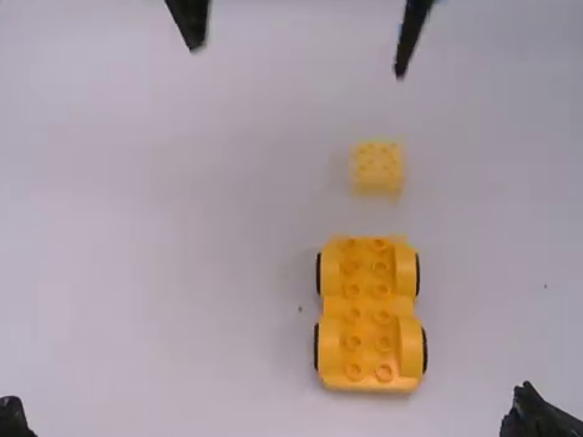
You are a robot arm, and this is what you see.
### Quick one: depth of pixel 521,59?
It's 16.8 inches away.

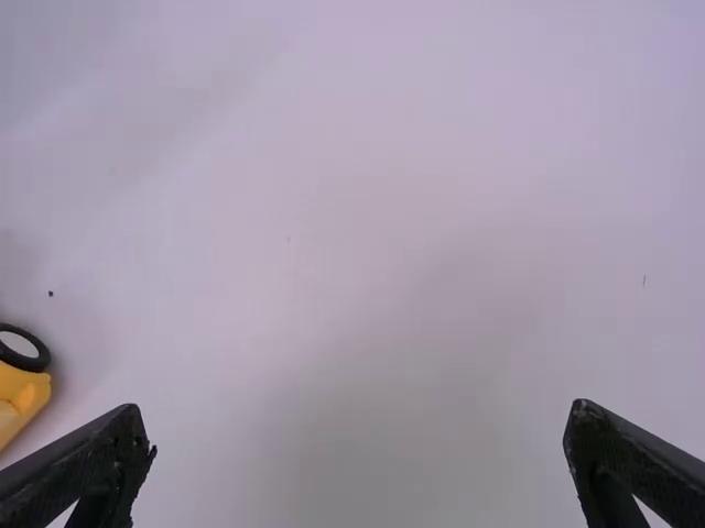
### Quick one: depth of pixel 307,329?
It's 7.4 inches away.

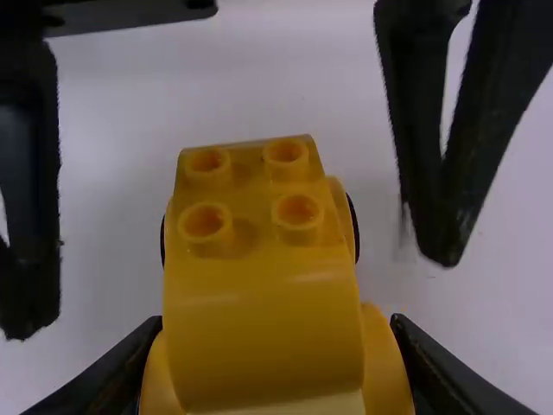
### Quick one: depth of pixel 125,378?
It's 2.6 inches away.

